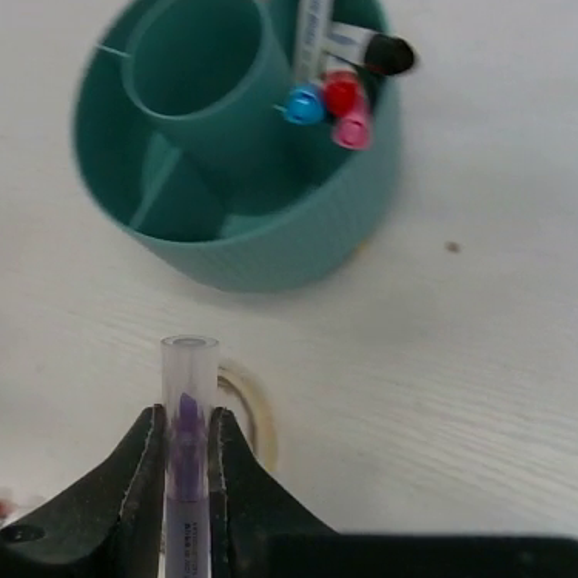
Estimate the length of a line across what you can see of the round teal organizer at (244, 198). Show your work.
Physical span ≈ 16.1 cm
Edge pixels: (123, 11), (351, 251)
Apparent span = sqrt((351 - 123)^2 + (251 - 11)^2) = 331 px
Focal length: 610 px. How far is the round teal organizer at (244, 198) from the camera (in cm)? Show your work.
Distance = focal length * physical span / apparent span = 610 * 16.1 / 331 = 29.7 cm
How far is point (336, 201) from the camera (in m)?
0.245
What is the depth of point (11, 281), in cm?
40.8
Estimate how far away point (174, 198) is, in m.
0.275
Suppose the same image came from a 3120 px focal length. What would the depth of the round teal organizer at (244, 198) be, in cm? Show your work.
Distance = focal length * physical span / apparent span = 3120 * 16.1 / 331 = 151.8 cm
